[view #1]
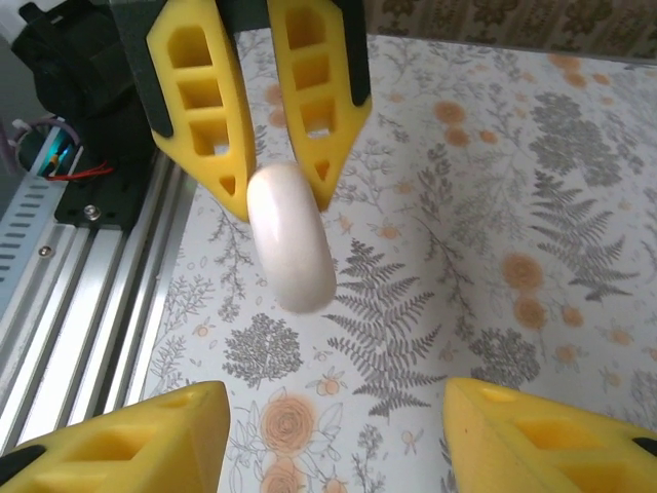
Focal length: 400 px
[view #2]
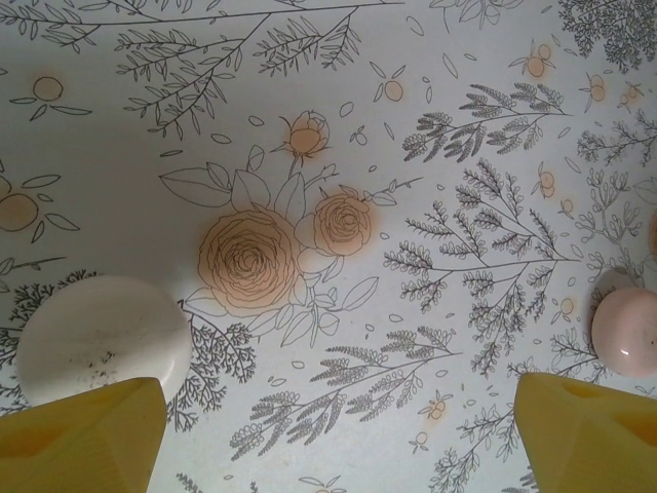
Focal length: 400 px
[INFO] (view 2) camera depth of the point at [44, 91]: 0.13 m
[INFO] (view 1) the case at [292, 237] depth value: 0.11 m
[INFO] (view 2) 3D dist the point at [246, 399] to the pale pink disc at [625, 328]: 0.19 m
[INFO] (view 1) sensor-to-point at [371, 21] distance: 0.62 m
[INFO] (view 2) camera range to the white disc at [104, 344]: 0.12 m
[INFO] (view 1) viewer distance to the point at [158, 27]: 0.10 m
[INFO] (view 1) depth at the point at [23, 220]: 0.37 m
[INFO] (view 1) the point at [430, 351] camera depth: 0.33 m
